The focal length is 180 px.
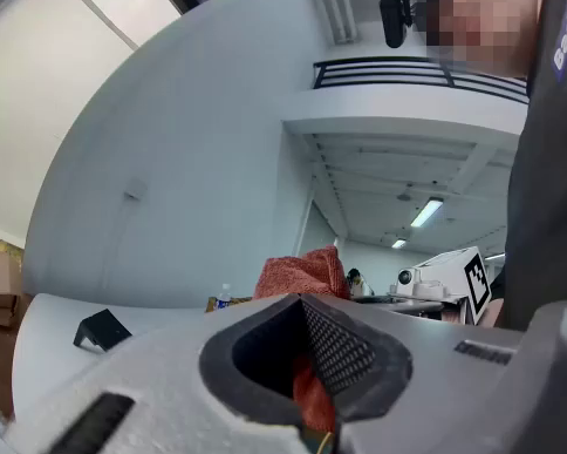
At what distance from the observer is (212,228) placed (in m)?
1.07

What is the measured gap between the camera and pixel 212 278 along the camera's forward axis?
1124 millimetres

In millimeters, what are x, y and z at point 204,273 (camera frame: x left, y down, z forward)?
(492, 297, 1060)

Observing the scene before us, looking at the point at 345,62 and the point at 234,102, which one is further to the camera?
the point at 345,62

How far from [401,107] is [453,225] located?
114.23 inches

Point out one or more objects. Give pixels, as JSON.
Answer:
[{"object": "cloth", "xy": [304, 276]}, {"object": "phone", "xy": [102, 330]}]

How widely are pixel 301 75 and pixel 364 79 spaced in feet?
2.33

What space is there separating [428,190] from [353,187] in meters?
1.10

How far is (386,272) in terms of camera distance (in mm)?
4143

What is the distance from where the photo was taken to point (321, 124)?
1352 mm

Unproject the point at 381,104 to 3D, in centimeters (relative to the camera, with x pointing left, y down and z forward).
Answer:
(-76.5, -95.4, 107.4)

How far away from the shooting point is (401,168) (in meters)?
1.77

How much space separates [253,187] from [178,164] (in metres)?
0.61

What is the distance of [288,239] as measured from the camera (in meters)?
2.00

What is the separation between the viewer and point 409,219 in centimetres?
289.0

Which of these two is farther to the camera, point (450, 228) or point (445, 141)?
point (450, 228)

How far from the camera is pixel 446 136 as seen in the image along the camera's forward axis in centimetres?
93.9

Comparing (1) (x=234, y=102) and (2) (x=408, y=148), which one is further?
(2) (x=408, y=148)
